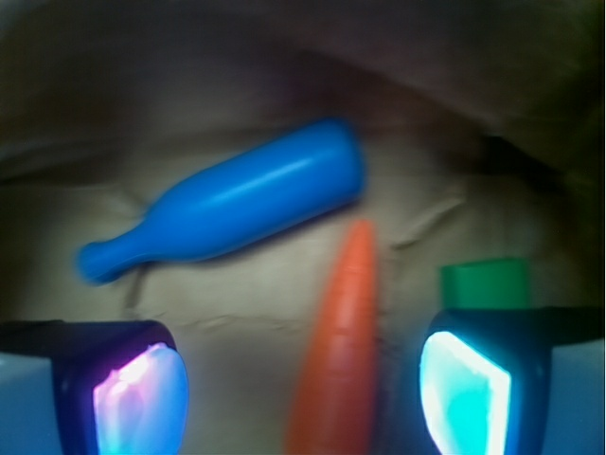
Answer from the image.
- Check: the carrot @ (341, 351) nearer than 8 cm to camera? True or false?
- False
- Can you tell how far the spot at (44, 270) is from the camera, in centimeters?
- 13.4 cm.
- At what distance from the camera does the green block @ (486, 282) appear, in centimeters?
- 11.3 cm from the camera.
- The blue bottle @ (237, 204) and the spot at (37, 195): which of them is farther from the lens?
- The farther one is the spot at (37, 195).
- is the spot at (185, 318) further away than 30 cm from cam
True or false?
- False
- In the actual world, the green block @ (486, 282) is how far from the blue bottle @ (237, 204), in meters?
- Just about 0.096 m.
